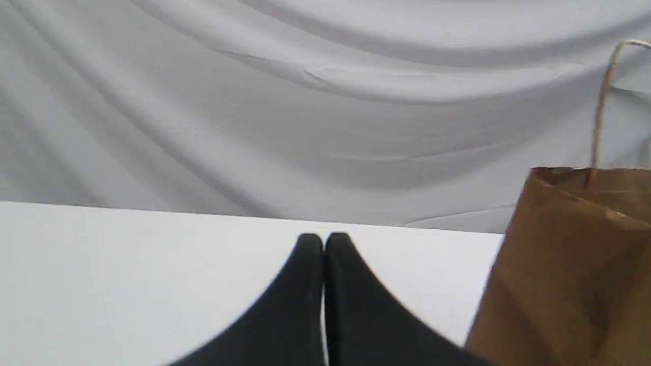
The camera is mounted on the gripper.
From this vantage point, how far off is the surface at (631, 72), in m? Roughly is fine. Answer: 1.27 m
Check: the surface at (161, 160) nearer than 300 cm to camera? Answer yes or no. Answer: yes
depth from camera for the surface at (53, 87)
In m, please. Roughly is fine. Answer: 1.06 m
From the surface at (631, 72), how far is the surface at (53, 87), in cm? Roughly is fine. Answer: 149 cm
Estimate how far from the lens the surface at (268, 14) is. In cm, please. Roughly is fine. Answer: 107 cm
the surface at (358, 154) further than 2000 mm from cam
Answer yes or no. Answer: no
